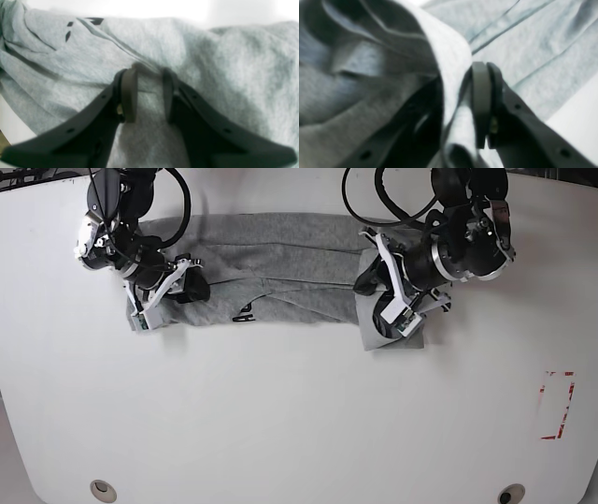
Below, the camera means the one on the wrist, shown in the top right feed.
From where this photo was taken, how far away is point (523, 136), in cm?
About 7.0 cm

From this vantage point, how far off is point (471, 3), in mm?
About 208 mm

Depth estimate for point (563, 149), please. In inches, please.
About 2.3 in

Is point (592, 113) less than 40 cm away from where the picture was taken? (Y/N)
Y

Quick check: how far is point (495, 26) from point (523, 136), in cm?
About 16.3 cm

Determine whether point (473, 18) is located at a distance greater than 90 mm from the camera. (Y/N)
Y

